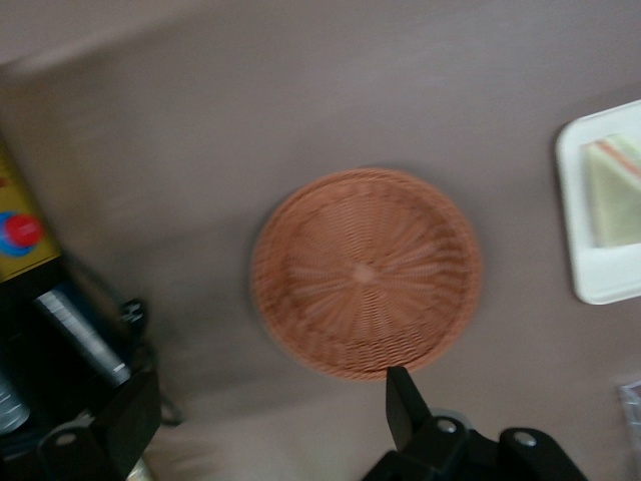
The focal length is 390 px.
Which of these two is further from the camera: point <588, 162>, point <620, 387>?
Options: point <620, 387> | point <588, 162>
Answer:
point <620, 387>
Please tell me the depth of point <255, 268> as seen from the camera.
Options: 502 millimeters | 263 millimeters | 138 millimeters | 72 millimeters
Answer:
502 millimeters
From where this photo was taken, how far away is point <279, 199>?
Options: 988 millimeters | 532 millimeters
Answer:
532 millimeters
